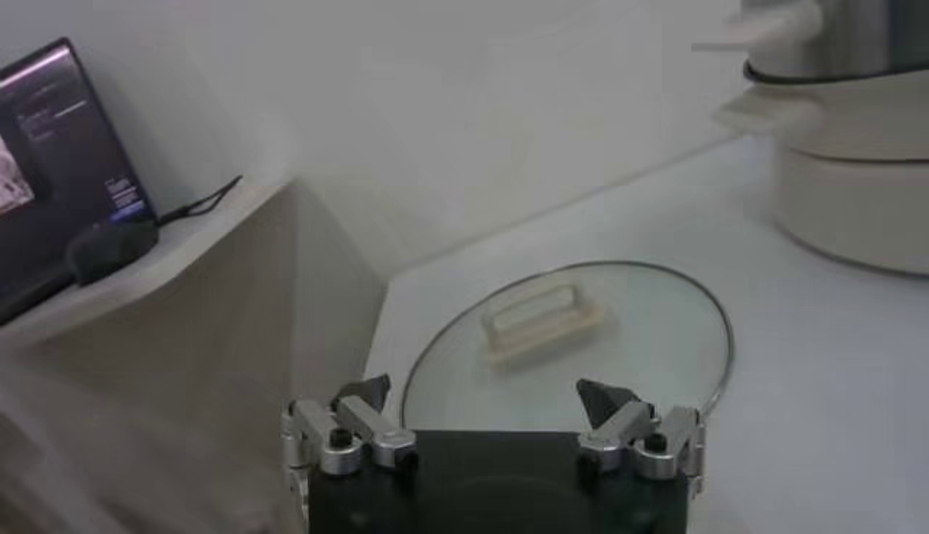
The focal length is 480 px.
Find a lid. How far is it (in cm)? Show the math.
Position in the image: (617, 322)
Edge pixels: (418, 362), (730, 333)
Apparent size = sqrt((730 - 418)^2 + (362 - 333)^2) = 313 px
Real size ≈ 27.8 cm
Depth = focal length * real size / apparent size = 480 * 27.8 / 313 = 42.6 cm
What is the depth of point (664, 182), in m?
0.617
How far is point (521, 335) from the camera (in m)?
0.400
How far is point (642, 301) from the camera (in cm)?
42.6
